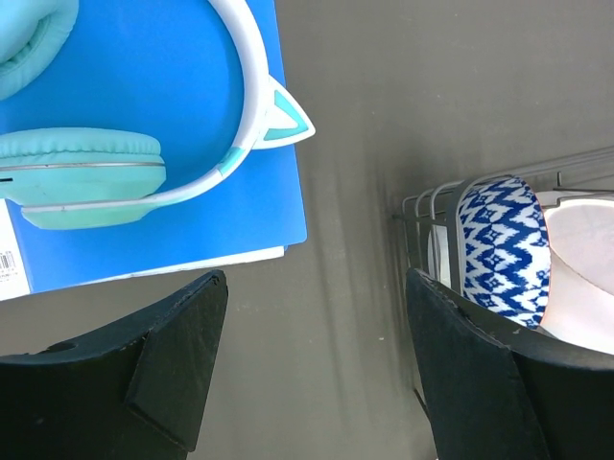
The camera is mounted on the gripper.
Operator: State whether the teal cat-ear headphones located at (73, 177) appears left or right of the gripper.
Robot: left
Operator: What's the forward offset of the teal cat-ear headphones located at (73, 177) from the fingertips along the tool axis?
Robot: 6.2 cm
